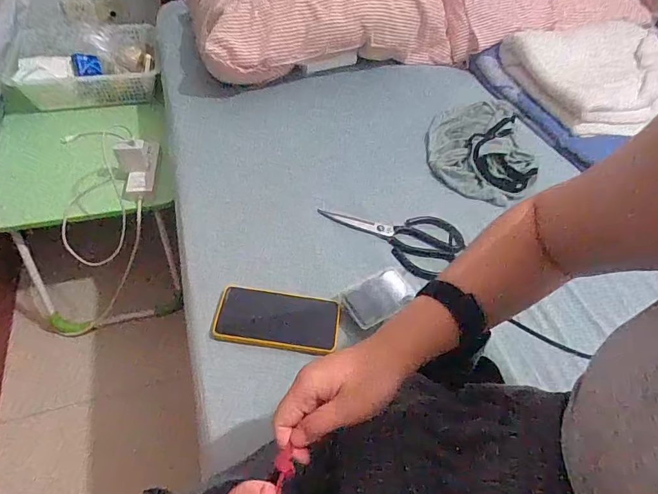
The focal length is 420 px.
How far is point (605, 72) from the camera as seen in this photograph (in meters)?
0.95

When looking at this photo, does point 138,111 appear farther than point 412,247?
Yes

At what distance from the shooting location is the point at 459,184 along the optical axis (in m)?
0.75

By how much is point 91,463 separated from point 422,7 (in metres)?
1.21

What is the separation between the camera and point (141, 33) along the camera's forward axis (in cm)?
122.3

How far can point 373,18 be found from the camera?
873 millimetres

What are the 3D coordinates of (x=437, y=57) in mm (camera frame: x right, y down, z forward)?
(274, -479, 1042)

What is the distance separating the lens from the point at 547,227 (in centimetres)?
36.6

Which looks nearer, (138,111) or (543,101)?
(543,101)

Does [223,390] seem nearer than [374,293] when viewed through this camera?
Yes

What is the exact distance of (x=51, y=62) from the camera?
3.307ft

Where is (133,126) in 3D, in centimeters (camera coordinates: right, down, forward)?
(-54.0, -33.3, 114.7)

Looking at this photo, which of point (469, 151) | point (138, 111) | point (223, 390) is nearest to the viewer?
point (223, 390)

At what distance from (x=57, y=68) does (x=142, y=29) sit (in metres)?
0.31

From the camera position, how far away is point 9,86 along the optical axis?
0.99 m

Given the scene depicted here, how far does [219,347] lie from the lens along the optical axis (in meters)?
0.54

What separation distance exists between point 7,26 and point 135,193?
0.64m

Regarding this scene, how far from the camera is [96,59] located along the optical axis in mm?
1011

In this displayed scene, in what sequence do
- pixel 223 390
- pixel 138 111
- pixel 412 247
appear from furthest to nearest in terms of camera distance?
pixel 138 111 > pixel 412 247 > pixel 223 390

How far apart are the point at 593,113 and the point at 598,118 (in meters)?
0.02

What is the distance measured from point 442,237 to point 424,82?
513mm

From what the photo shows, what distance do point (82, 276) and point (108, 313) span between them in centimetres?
11.4

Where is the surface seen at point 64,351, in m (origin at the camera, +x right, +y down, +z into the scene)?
(-0.645, 0.253, 1.021)
